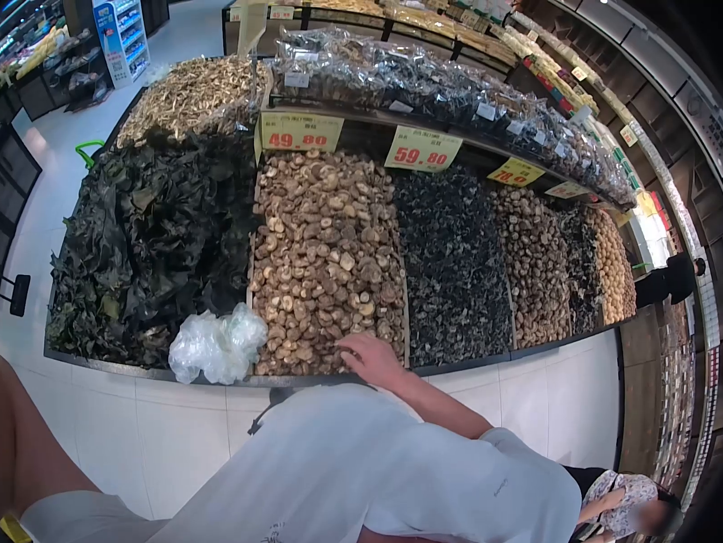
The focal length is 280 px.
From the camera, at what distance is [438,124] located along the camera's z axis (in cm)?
68.8

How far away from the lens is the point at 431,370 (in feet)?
2.416

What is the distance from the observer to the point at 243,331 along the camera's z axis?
54.5cm

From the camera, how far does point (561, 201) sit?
1.170 metres

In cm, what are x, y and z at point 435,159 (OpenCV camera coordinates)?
(23.3, -34.5, 78.7)

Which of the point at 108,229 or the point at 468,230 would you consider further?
the point at 468,230

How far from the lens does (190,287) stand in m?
0.558

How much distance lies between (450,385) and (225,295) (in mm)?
1529

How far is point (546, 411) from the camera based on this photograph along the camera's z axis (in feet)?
5.413

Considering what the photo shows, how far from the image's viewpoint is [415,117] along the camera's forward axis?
2.200 feet

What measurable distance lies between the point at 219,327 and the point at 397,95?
0.738m

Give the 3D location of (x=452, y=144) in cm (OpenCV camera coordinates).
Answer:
(27.7, -37.7, 73.5)

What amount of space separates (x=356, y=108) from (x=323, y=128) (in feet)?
0.346

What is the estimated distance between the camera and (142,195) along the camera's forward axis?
43.3 cm

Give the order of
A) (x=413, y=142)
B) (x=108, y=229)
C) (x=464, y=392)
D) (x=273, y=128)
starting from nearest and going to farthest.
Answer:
(x=108, y=229) → (x=273, y=128) → (x=413, y=142) → (x=464, y=392)

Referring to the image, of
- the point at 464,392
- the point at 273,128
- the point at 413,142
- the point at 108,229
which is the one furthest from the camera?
the point at 464,392

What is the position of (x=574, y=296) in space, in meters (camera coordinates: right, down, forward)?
(0.975, 0.105, 0.983)

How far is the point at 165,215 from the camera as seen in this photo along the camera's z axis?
1.674 ft

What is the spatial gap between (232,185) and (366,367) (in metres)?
0.585

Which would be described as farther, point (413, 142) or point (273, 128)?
point (413, 142)

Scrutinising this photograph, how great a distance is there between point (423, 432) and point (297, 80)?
0.697 meters

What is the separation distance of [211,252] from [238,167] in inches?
11.25

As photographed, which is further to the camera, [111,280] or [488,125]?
[488,125]
